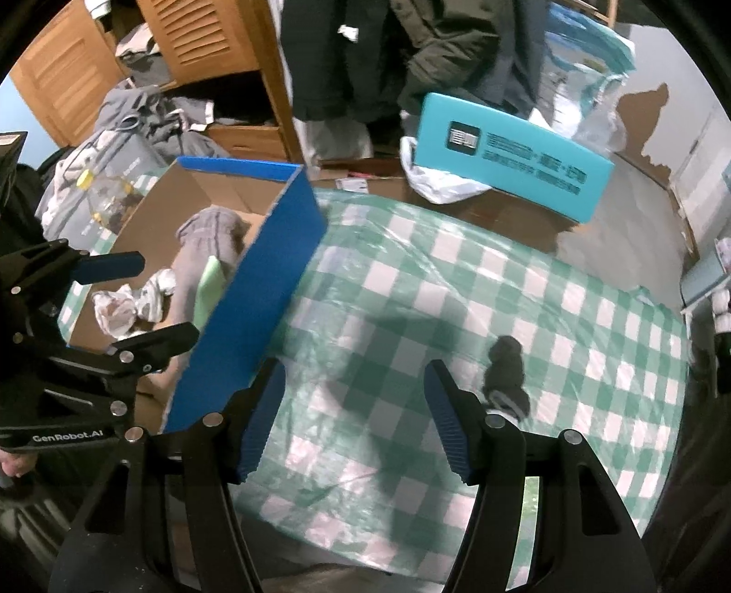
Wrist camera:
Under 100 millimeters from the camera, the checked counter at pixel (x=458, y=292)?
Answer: no
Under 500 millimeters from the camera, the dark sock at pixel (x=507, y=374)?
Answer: yes
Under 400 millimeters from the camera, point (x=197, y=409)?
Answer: yes
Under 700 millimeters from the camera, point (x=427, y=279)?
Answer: yes
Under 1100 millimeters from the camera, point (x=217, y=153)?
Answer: yes
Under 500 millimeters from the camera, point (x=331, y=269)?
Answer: yes
